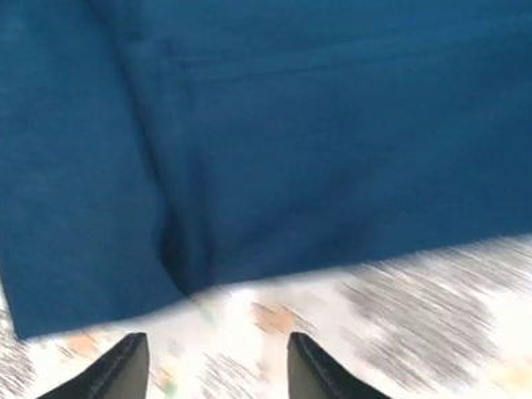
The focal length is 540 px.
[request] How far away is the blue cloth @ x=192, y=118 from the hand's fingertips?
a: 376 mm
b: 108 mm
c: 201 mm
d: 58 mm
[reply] b
